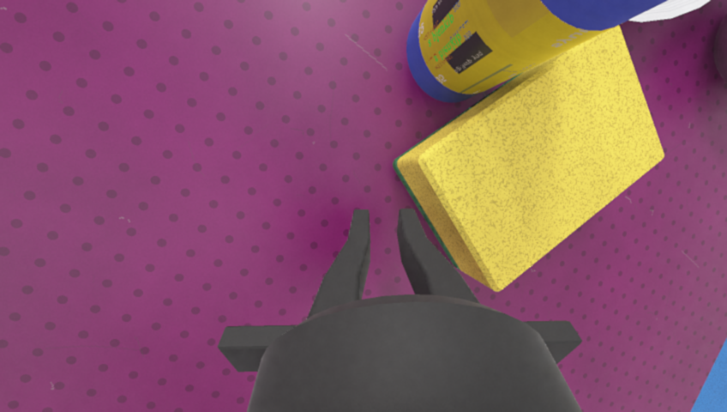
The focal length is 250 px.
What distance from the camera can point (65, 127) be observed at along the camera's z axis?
103 millimetres

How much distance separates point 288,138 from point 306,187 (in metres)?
0.025

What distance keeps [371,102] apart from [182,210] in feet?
0.335

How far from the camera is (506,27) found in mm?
77

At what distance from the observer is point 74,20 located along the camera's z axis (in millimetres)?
100

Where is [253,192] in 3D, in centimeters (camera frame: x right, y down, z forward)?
(-5.2, -0.6, 12.0)

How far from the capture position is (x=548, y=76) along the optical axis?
4.22 inches

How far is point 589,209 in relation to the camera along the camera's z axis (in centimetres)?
12.0

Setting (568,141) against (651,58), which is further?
(651,58)

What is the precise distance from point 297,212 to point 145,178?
0.065 meters

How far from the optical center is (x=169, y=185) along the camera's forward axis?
11.3 cm

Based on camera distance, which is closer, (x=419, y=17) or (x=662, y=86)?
(x=419, y=17)

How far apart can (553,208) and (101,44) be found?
7.97 inches

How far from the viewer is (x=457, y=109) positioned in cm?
13.8

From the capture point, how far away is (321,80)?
121 millimetres

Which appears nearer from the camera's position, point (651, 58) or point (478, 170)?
point (478, 170)

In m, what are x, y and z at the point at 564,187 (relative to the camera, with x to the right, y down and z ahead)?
(0.091, -0.008, 0.115)
